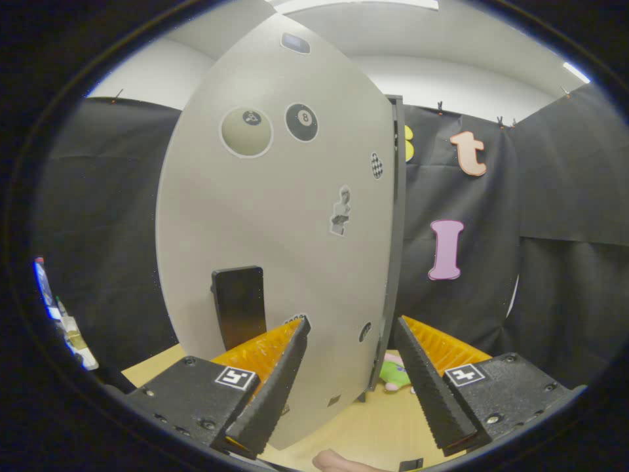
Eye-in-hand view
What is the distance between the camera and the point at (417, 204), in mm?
Maybe 828 mm.
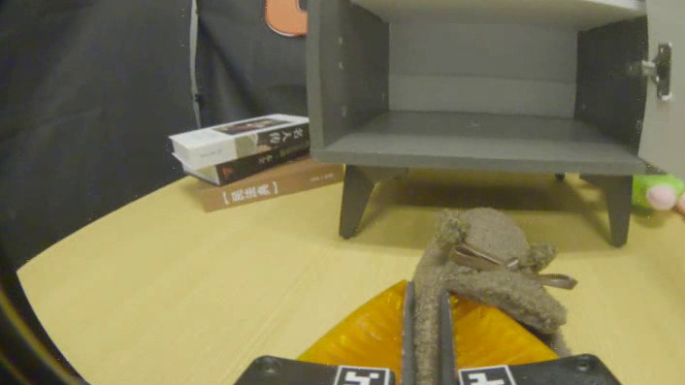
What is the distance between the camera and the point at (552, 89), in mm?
Maybe 426 mm.
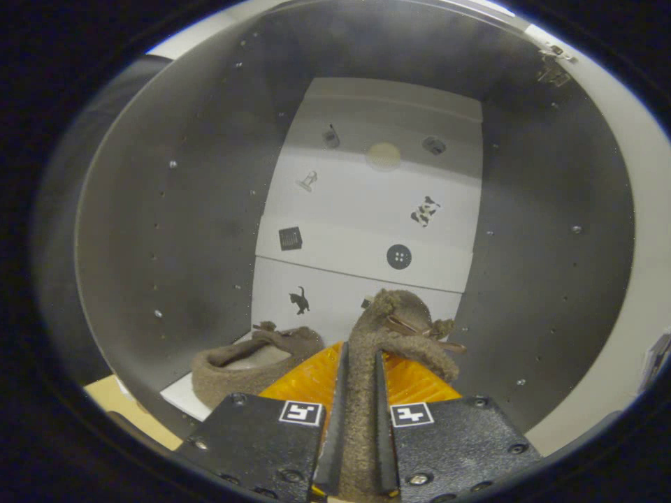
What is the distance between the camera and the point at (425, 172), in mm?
Maybe 315 mm.
